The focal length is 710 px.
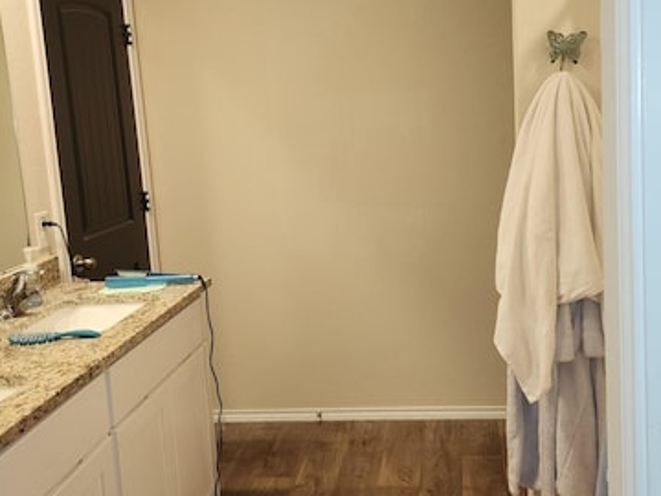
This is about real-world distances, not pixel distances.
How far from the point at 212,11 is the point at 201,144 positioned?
0.63m

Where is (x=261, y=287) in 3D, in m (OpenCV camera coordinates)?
(-0.33, 0.19, 3.57)

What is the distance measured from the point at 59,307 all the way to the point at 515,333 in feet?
4.86

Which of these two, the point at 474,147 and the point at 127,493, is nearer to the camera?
the point at 127,493

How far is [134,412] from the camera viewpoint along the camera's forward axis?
83.5 inches

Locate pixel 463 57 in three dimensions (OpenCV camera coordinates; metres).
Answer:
(0.61, -0.87, 3.18)

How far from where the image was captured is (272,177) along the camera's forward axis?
3.46m

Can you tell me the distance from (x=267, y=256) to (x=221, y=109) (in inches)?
29.3

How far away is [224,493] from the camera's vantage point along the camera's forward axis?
3085 millimetres

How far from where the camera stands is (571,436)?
2166mm

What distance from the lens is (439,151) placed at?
10.8 ft

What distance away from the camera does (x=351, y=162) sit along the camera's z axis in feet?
11.1

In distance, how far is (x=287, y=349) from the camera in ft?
11.9

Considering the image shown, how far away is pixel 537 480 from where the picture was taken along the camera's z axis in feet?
7.49

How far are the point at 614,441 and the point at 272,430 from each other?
298 cm

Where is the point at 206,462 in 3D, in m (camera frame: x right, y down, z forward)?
(-0.45, 0.78, 2.71)

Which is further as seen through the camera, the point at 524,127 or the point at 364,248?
the point at 364,248

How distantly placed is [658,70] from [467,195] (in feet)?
8.89

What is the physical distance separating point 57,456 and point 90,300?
865 millimetres

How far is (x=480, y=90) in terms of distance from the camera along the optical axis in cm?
319

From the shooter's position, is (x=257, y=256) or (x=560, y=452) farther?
(x=257, y=256)
